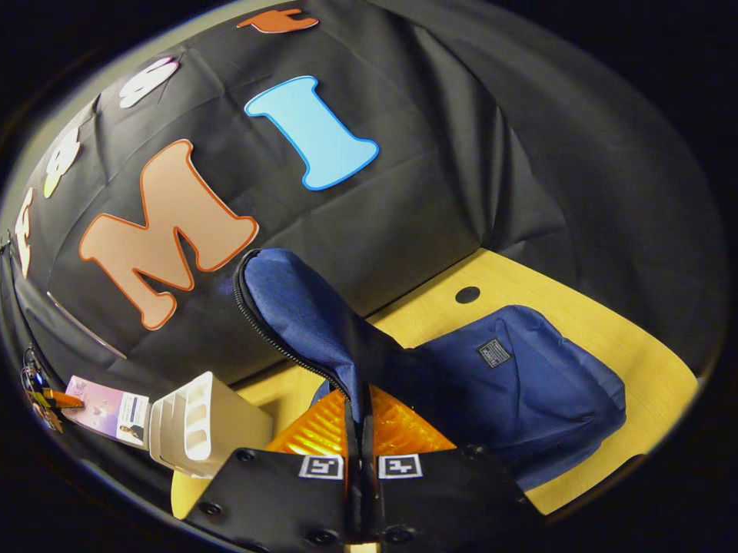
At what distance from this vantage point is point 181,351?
44.5 cm

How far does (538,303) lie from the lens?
1.193 ft

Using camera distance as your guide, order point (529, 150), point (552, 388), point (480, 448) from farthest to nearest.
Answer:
1. point (529, 150)
2. point (552, 388)
3. point (480, 448)

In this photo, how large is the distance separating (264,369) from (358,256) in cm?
48.3

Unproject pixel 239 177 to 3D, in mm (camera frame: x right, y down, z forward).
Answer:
(-235, -210, 373)

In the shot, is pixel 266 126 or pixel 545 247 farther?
pixel 545 247

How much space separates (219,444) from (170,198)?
516 millimetres

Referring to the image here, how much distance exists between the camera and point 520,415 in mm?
183

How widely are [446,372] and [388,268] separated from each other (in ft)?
0.940

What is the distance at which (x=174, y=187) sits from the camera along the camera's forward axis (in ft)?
1.082

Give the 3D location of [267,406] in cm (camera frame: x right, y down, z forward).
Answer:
(-25.5, 37.5, 50.6)

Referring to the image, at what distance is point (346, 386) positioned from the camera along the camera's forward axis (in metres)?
0.113

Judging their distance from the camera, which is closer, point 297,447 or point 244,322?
point 297,447

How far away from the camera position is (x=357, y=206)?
0.442 meters

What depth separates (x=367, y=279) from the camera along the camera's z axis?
0.503m

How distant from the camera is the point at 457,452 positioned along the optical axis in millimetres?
62

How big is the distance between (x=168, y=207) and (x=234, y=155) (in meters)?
0.170
